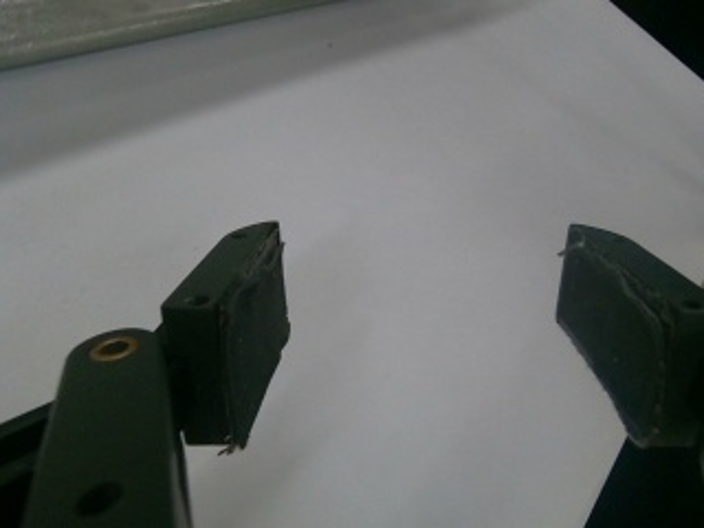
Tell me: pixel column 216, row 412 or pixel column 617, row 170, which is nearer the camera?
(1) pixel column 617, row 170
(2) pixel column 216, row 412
2
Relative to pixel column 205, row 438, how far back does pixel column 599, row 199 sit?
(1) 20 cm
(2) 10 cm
1
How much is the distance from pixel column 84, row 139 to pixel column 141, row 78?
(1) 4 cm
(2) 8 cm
1
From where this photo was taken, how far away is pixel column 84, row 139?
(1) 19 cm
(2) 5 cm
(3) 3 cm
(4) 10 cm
1
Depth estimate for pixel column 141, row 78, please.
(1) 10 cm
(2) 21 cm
2
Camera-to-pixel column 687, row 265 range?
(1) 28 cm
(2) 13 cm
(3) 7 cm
1
